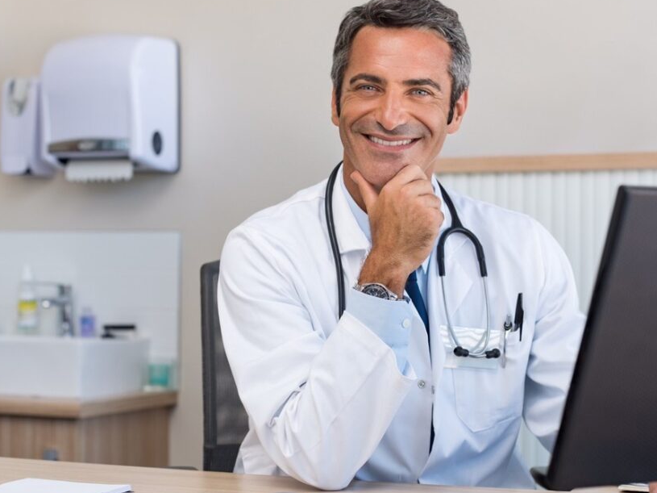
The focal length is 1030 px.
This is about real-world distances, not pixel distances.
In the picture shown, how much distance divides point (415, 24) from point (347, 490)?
79 centimetres

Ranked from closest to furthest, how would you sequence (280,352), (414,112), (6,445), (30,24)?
(280,352)
(414,112)
(6,445)
(30,24)

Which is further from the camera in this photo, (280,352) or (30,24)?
(30,24)

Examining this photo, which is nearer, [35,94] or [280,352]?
[280,352]

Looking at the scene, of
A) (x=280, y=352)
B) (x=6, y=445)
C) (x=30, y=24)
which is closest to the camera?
(x=280, y=352)

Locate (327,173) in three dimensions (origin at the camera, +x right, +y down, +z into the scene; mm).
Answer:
(-2, -217, 3044)

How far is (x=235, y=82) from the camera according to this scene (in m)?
3.15

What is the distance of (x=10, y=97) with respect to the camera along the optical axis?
326 cm

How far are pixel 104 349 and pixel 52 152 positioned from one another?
629 millimetres

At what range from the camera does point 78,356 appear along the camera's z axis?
2842 millimetres

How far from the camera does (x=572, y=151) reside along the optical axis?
2.78 m

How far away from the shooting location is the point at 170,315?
10.5 ft

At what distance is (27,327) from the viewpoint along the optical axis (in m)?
3.20

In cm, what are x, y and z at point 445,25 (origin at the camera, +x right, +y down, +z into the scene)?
(20, -37, 173)

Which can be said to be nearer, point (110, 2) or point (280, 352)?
point (280, 352)

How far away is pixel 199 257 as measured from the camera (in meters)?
3.17

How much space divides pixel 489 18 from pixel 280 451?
180 cm

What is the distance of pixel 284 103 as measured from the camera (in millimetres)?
3084

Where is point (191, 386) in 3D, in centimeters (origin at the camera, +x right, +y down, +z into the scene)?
(-42, 43, 318)

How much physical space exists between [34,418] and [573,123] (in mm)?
1685

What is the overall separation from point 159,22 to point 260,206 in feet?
2.23

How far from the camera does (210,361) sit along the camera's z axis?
1925 mm

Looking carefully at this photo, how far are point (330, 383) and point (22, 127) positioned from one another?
219 centimetres
